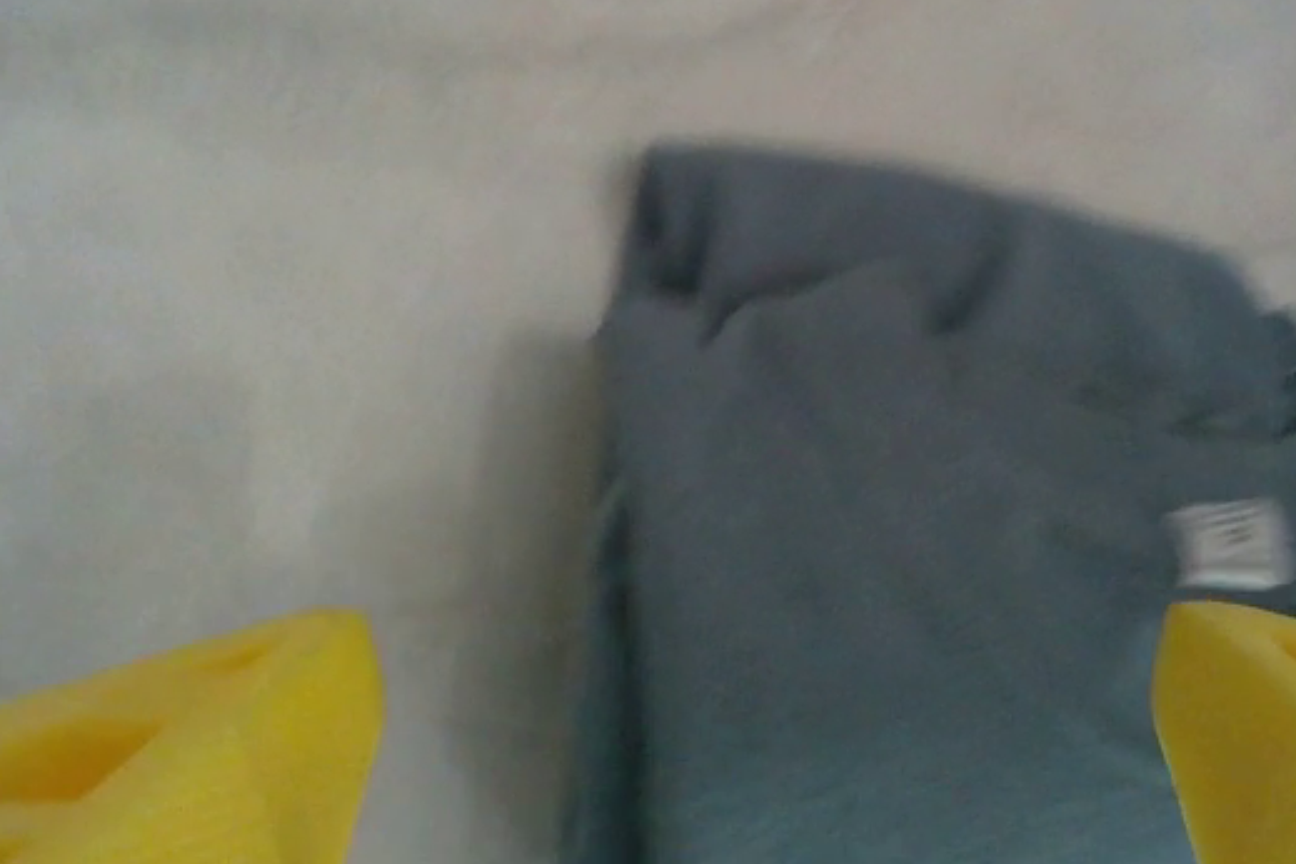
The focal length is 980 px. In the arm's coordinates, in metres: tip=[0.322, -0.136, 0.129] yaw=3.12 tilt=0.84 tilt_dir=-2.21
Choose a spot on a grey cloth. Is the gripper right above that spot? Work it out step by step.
Grey cloth: pixel (917, 408)
Going straight down, the gripper lands at: (450, 573)
Offset right in the image ≈ 0.071 m
Offset up in the image ≈ 0.030 m
Image right, in the arm's axes = (cos(yaw), sin(yaw)) = (cos(3.12), sin(3.12)) = (-1.000, 0.022)
Image up, in the arm's axes = (-sin(yaw), cos(yaw)) = (-0.022, -1.000)
Move = offset right * image right + offset up * image up = 0.071 * (-1.000, 0.022) + 0.030 * (-0.022, -1.000) = (-0.072, -0.028) m
Target = tip + move = (0.322, -0.136) + (-0.072, -0.028) = (0.250, -0.164) m
Distance to move = sqrt((-0.072)^2 + (-0.028)^2) = 0.077 m
Lined up (within 0.02 m)? 0.077 >= 0.02, so no
